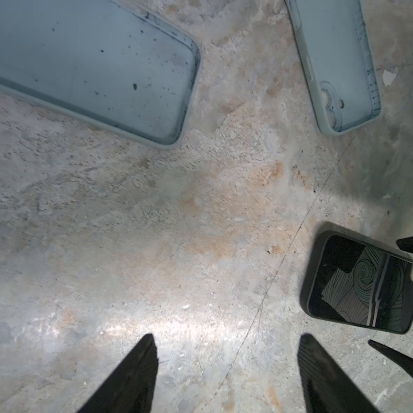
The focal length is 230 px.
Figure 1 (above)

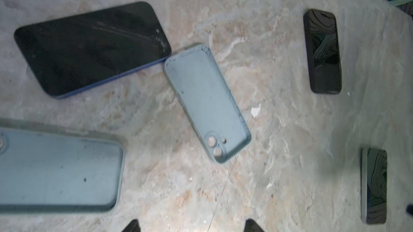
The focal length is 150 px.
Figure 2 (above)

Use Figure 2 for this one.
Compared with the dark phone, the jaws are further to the right in the image.
